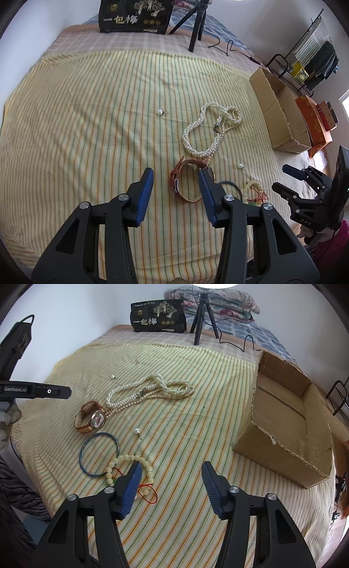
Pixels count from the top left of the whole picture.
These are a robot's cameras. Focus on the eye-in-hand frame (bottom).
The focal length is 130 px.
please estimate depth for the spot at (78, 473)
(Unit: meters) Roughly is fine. roughly 0.15 m
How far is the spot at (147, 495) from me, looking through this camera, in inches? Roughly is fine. roughly 6 in
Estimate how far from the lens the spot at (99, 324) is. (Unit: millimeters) roughly 433 mm
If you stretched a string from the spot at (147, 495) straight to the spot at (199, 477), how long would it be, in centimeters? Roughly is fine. roughly 6 cm
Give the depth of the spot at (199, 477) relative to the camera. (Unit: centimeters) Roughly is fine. roughly 15 cm
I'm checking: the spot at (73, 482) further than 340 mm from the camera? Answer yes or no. no
